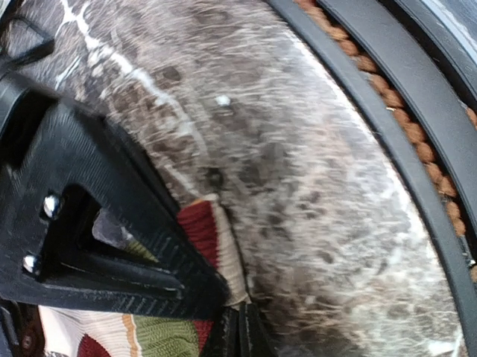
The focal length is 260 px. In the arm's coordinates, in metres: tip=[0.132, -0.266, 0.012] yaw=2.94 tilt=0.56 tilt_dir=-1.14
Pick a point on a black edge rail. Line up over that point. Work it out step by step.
Black edge rail: at (395, 141)
Going straight down, the gripper lands at: (243, 307)
Gap right in the picture ≈ 0.059 m
Gap up in the picture ≈ 0.066 m
Picture right, in the arm's axes = (cos(yaw), sin(yaw)) = (cos(2.94), sin(2.94)) = (-0.980, 0.200)
Picture up, in the arm's axes = (-sin(yaw), cos(yaw)) = (-0.200, -0.980)
Move = gap right * picture right + gap up * picture up = 0.059 * (-0.980, 0.200) + 0.066 * (-0.200, -0.980) = (-0.071, -0.053) m
New position = tip + move = (0.132, -0.266) + (-0.071, -0.053) = (0.061, -0.319) m
Length of the move = sqrt((-0.071)^2 + (-0.053)^2) = 0.089 m
Lined up to begin with (within 0.02 m)? 0.089 >= 0.02, so no
